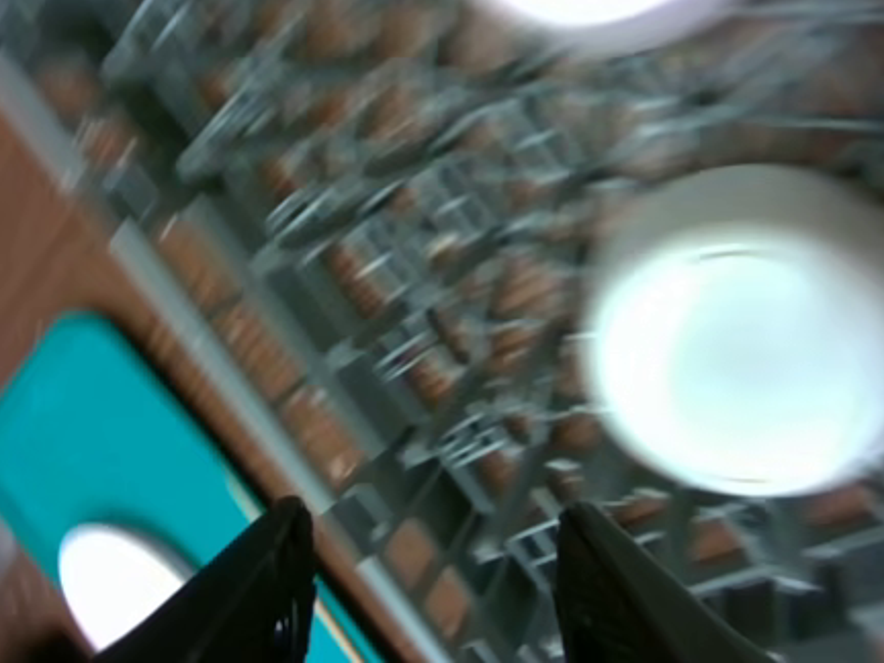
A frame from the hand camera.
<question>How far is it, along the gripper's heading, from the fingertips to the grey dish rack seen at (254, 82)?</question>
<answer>11.6 inches</answer>
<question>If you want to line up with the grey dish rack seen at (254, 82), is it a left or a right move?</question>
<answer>left</answer>
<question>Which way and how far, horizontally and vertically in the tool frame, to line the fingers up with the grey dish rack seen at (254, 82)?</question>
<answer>3.8 inches to the left, then 1.0 inches up</answer>
